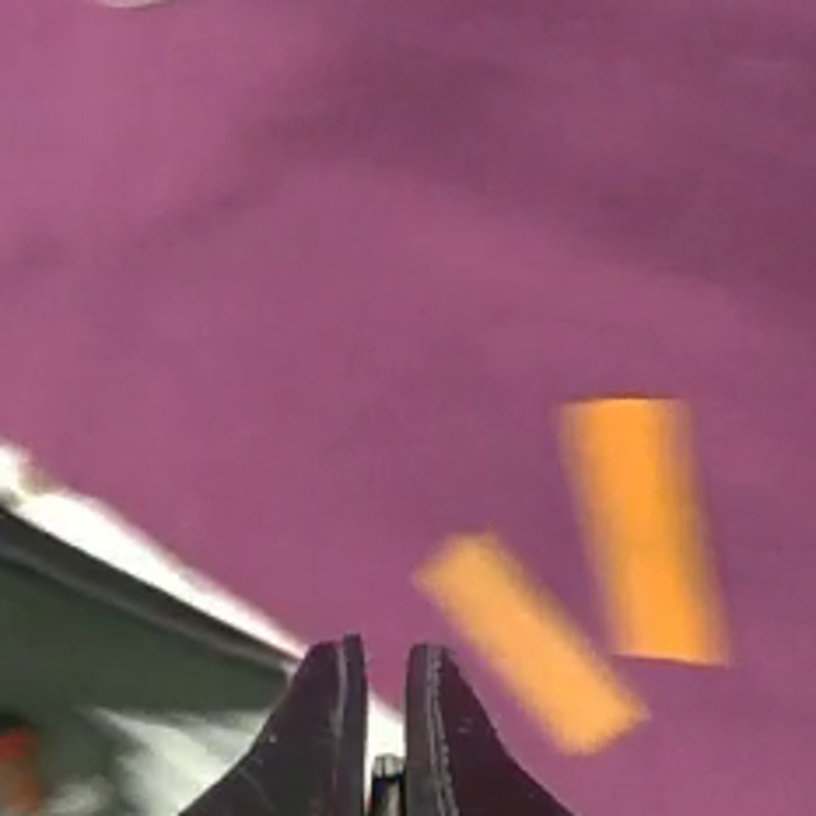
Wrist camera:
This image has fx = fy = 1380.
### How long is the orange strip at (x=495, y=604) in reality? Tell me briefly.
Maybe 2.4 inches.

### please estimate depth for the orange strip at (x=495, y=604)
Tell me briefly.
About 12.9 inches.

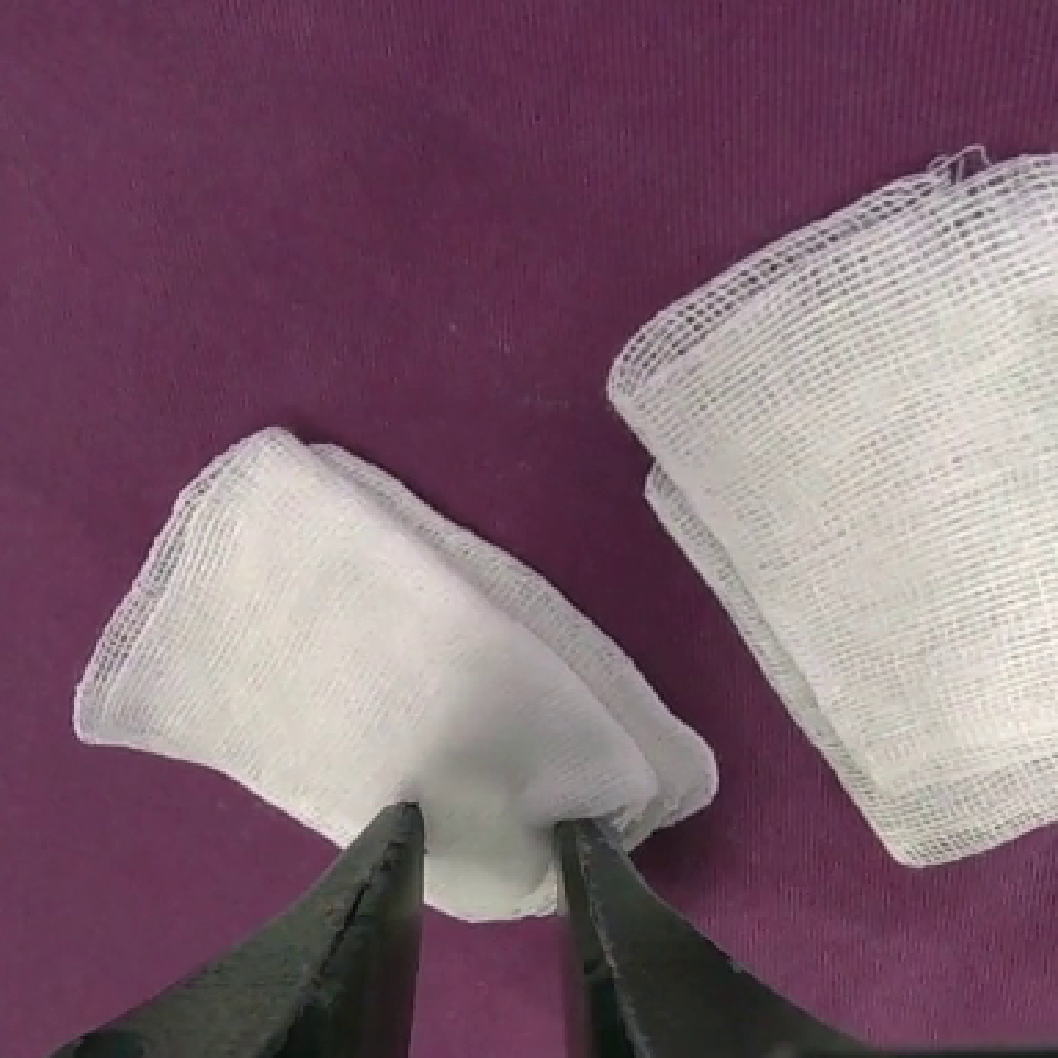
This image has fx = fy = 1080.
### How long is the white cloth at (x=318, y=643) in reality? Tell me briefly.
Maybe 2.9 inches.

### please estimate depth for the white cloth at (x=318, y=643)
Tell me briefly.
About 5.3 inches.

